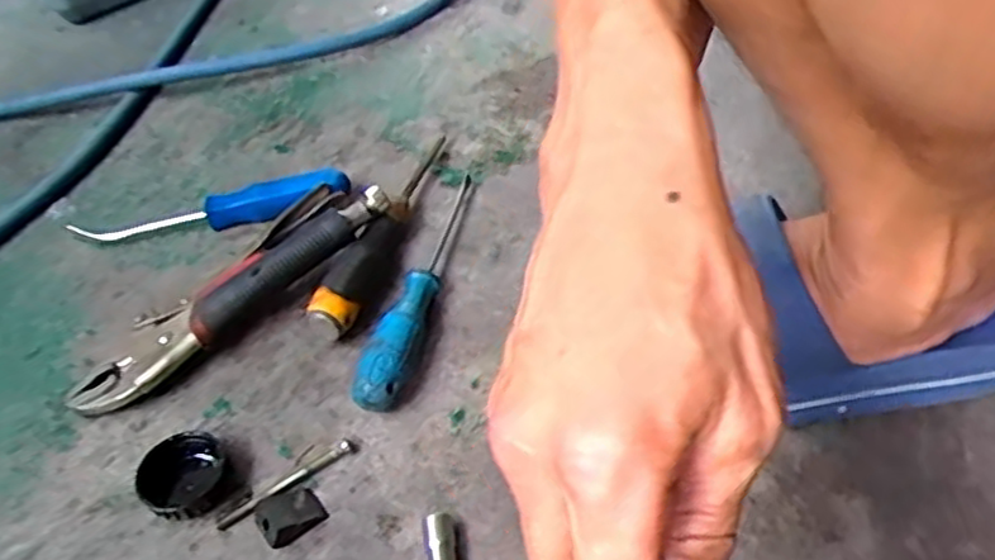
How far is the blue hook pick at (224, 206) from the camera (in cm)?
57.1
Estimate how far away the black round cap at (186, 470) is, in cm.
42.3
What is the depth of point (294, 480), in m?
0.420
